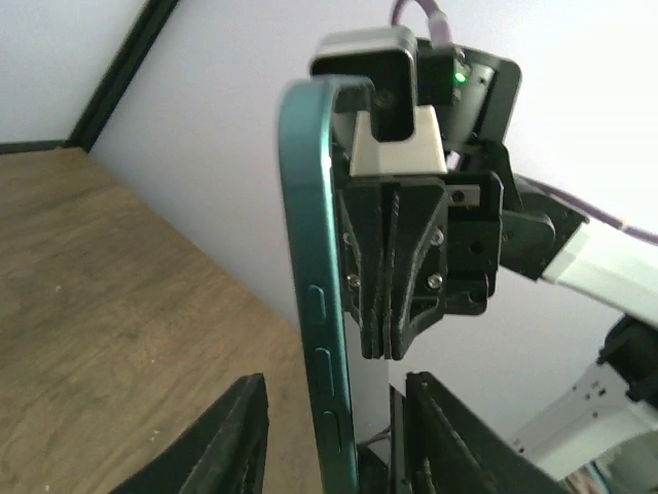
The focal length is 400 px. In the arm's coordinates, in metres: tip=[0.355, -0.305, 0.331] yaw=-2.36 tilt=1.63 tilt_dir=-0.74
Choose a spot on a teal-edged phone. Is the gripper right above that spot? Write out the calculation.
Teal-edged phone: pixel (306, 237)
Where the gripper would land: (335, 397)
Offset right in the picture ≈ -0.030 m
Offset up in the picture ≈ -0.003 m
Picture right, in the arm's axes = (cos(yaw), sin(yaw)) = (cos(-2.36), sin(-2.36)) = (-0.710, -0.704)
Picture up, in the arm's axes = (-sin(yaw), cos(yaw)) = (0.704, -0.710)
Move = offset right × picture right + offset up × picture up = -0.030 × (-0.710, -0.704) + (-0.003) × (0.704, -0.710) = (0.019, 0.023) m
New position = tip + move = (0.355, -0.305) + (0.019, 0.023) = (0.374, -0.282) m
Length of the move = √(0.019² + 0.023²) = 0.030 m
Lined up (within 0.02 m)? 0.030 ≥ 0.02, so no
